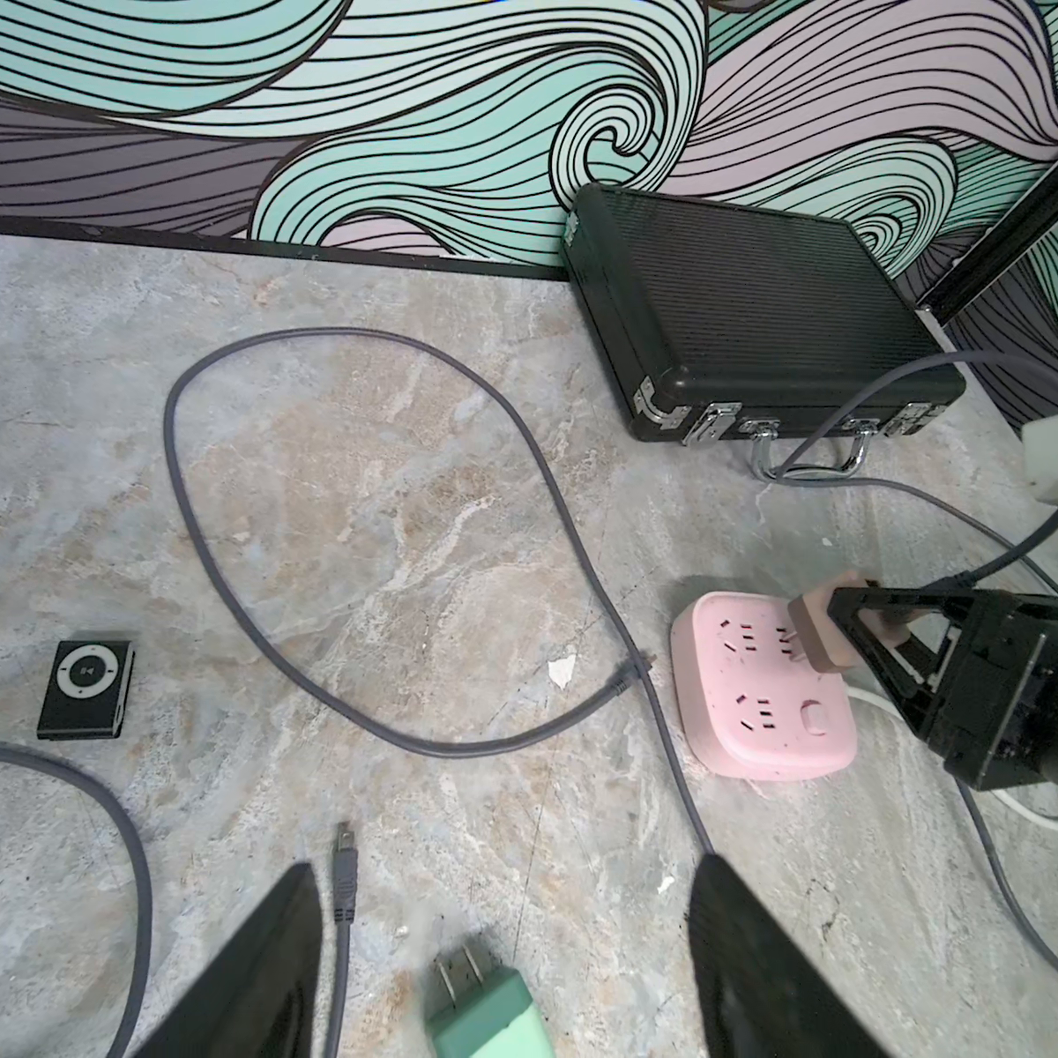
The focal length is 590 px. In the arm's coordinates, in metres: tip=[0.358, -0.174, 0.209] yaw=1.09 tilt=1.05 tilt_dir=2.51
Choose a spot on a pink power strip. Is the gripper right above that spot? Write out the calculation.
Pink power strip: at (767, 714)
Where the gripper would land: (385, 913)
Offset right in the picture ≈ 0.197 m
Offset up in the picture ≈ 0.089 m
Picture right, in the arm's axes = (cos(yaw), sin(yaw)) = (cos(1.09), sin(1.09)) = (0.462, 0.887)
Picture up, in the arm's axes = (-sin(yaw), cos(yaw)) = (-0.887, 0.462)
Move = offset right × picture right + offset up × picture up = 0.197 × (0.462, 0.887) + 0.089 × (-0.887, 0.462) = (0.012, 0.216) m
New position = tip + move = (0.358, -0.174) + (0.012, 0.216) = (0.370, 0.042) m
Length of the move = √(0.012² + 0.216²) = 0.216 m
Lined up (within 0.02 m)? 0.216 ≥ 0.02, so no
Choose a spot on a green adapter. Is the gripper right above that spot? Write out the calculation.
Green adapter: at (491, 1023)
Where the gripper would land: (385, 913)
Offset right in the picture ≈ 0.043 m
Offset up in the picture ≈ -0.035 m
Picture right, in the arm's axes = (cos(yaw), sin(yaw)) = (cos(1.09), sin(1.09)) = (0.462, 0.887)
Picture up, in the arm's axes = (-sin(yaw), cos(yaw)) = (-0.887, 0.462)
Move = offset right × picture right + offset up × picture up = 0.043 × (0.462, 0.887) + (-0.035) × (-0.887, 0.462) = (0.051, 0.022) m
New position = tip + move = (0.358, -0.174) + (0.051, 0.022) = (0.409, -0.152) m
Length of the move = √(0.051² + 0.022²) = 0.056 m
Lined up (within 0.02 m)? 0.056 ≥ 0.02, so no
